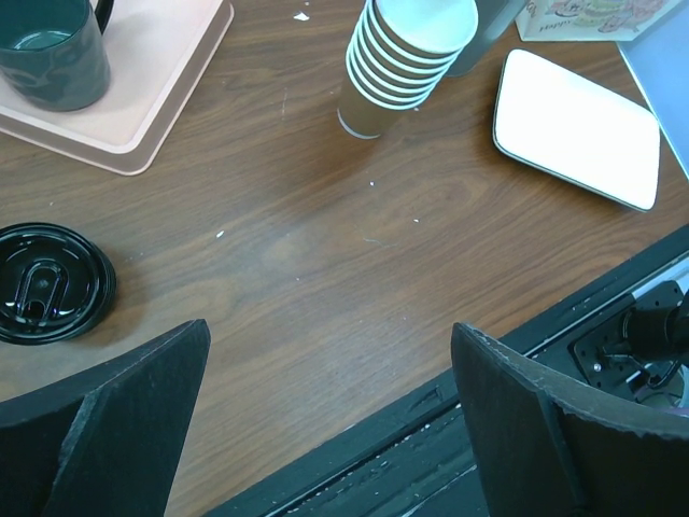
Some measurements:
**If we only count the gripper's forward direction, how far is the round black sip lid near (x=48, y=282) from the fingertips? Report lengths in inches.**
The remaining forward travel before the fingers are even with the round black sip lid near (x=48, y=282) is 4.7 inches.

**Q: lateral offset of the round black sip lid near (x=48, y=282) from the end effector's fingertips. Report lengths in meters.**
The side offset from the fingertips to the round black sip lid near (x=48, y=282) works out to 0.222 meters to the left.

